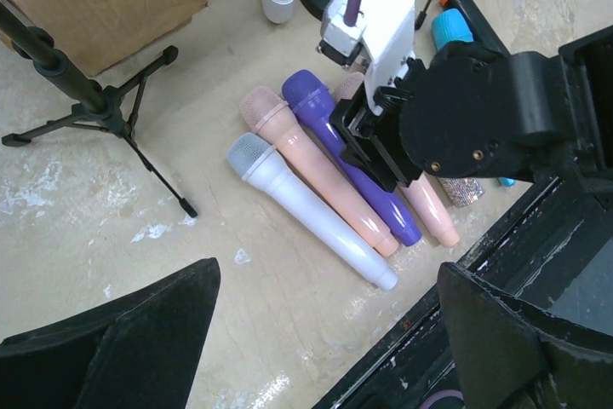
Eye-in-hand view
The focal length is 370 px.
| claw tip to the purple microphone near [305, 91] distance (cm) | 29 |
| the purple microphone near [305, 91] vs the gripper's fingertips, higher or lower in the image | higher |
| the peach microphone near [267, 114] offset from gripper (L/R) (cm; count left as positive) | +7 |
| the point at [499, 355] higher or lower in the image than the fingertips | lower |
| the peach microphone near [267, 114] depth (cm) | 38 |
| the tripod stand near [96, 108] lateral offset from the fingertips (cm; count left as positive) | +19 |
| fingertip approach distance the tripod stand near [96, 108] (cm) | 17 |
